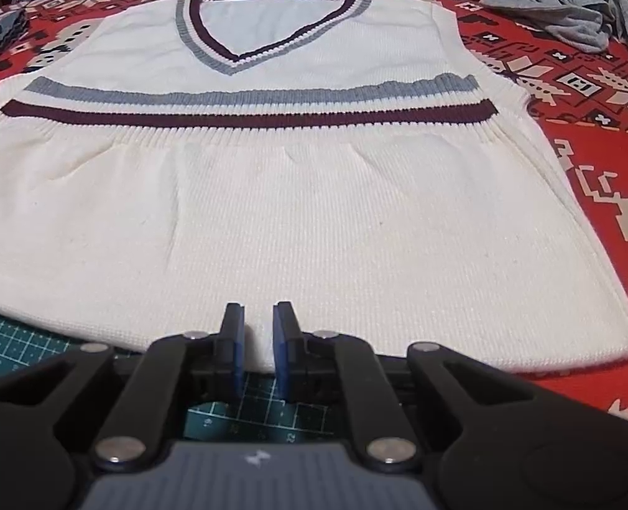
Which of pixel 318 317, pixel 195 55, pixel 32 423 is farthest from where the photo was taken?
pixel 195 55

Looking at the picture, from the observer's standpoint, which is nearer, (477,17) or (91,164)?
(91,164)

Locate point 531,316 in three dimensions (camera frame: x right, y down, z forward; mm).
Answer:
(89, 26, 172)

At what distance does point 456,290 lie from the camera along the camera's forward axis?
0.182m

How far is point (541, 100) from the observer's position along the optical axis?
0.299m

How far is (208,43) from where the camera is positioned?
1.149 feet

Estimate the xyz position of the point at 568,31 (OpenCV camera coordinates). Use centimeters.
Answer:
(25.5, -20.4, 36.0)

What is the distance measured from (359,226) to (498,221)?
0.221ft

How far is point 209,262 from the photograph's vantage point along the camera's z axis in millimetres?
194

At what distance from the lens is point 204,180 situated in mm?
227

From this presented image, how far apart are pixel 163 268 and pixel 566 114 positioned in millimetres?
285

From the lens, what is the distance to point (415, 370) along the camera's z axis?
8.7 cm

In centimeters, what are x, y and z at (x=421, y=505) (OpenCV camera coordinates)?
(1.4, 3.1, 5.0)

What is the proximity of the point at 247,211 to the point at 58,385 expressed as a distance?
15.3 cm

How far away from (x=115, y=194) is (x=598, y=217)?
0.860ft

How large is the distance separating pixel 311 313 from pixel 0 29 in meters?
0.517

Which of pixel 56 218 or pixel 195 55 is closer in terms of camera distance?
pixel 56 218

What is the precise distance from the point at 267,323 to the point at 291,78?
0.195 meters

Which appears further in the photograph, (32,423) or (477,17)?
(477,17)

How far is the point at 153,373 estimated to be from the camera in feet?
0.255

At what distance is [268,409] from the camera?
157 mm

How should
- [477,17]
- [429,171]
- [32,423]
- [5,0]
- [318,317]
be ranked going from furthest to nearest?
[5,0], [477,17], [429,171], [318,317], [32,423]

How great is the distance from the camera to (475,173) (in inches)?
8.83
